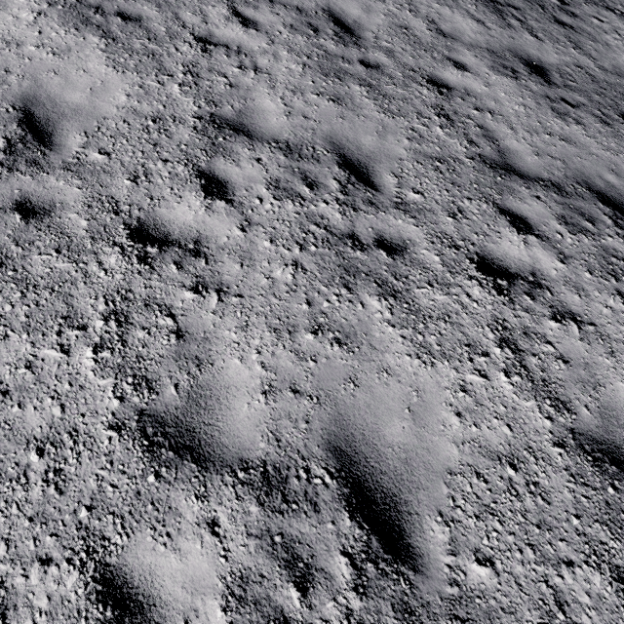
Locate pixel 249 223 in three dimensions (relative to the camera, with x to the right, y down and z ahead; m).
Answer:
(-0.76, -1.06, 3.76)

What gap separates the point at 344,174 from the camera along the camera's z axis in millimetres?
4355

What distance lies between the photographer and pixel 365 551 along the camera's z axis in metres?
2.50

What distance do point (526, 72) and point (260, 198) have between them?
6.83 m

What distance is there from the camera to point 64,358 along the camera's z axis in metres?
2.89

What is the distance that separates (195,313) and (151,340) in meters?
0.48

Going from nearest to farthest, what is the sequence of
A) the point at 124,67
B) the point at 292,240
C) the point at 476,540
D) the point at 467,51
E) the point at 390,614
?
1. the point at 390,614
2. the point at 476,540
3. the point at 292,240
4. the point at 124,67
5. the point at 467,51

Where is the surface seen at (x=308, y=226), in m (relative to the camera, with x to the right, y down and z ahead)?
(-0.04, -1.06, 3.86)

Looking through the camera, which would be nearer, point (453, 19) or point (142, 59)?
point (142, 59)

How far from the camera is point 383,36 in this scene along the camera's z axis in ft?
20.7

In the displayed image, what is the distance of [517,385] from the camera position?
328 centimetres

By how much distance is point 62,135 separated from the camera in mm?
4004

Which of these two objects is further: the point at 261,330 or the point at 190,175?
the point at 190,175

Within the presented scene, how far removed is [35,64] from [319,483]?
21.8ft

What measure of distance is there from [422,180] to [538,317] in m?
2.38

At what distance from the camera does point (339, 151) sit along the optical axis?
14.9 feet

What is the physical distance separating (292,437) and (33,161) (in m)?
4.45

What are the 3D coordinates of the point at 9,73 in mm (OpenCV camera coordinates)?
(-4192, -3301, 4320)

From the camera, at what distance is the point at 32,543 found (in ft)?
7.63

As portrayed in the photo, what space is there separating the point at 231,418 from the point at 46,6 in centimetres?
713

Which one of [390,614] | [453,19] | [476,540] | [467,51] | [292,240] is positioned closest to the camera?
[390,614]

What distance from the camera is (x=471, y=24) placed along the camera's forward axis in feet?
23.7

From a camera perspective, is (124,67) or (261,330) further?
(124,67)
